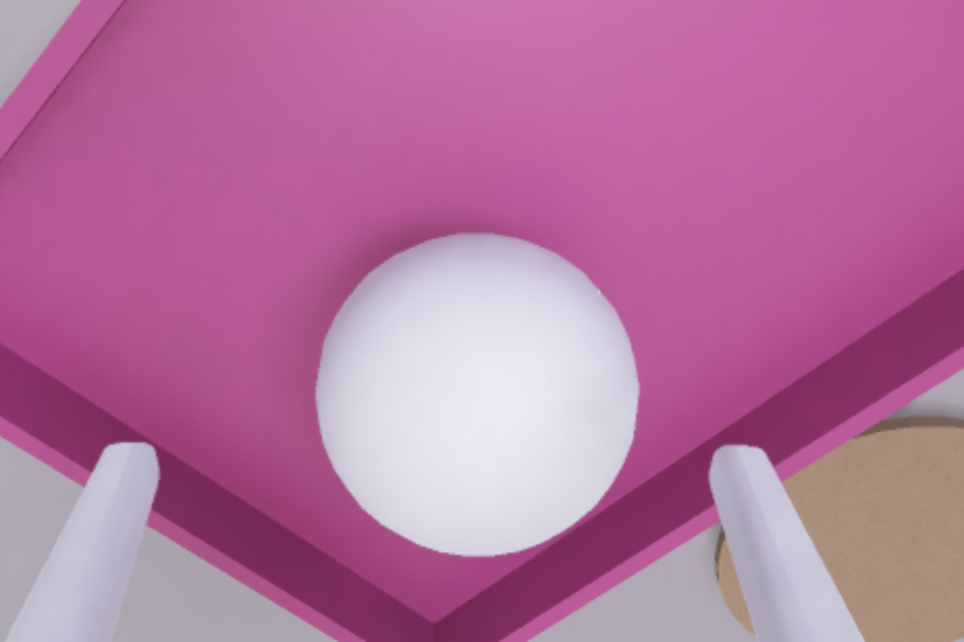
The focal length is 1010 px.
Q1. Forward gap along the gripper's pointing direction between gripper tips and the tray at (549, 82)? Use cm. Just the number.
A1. 9.6

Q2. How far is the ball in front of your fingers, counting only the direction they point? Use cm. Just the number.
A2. 3.5

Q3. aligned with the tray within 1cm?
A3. no

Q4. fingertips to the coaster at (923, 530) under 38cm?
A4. yes

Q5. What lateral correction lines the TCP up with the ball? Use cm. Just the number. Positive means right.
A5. 0.8

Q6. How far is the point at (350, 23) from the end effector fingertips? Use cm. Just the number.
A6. 10.2

